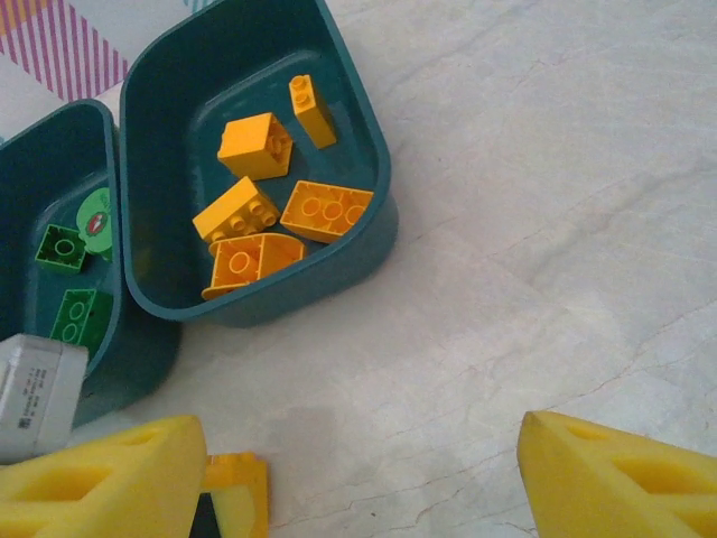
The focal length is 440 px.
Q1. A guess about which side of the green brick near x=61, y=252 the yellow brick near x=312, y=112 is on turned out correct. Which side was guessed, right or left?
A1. Right

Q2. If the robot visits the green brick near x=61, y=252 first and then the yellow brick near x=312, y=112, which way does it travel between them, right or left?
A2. Right

